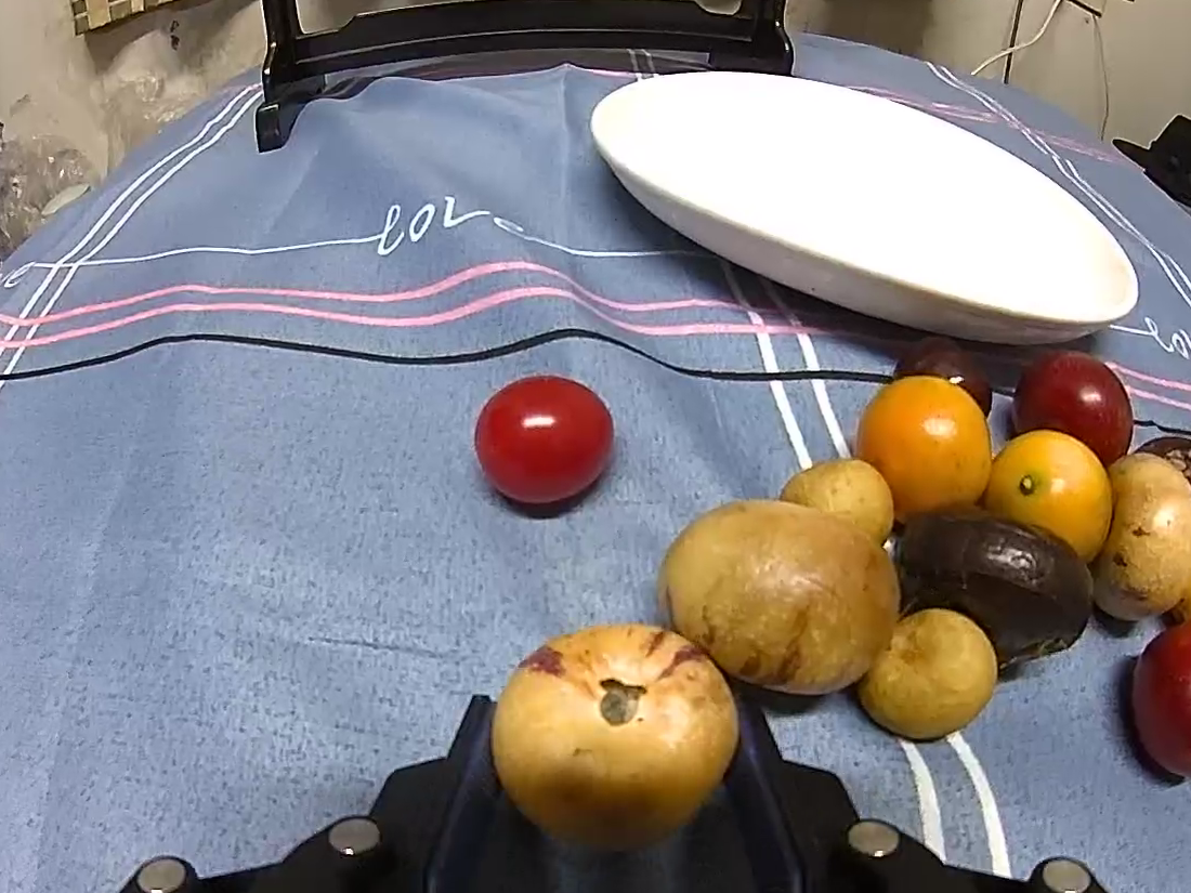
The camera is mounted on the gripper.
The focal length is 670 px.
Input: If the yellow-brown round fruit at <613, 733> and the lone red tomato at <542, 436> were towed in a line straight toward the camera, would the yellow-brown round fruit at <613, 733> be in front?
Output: yes
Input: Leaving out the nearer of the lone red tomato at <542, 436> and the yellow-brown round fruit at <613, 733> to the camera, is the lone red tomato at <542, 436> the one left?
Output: yes
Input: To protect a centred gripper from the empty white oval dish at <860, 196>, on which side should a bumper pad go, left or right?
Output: right
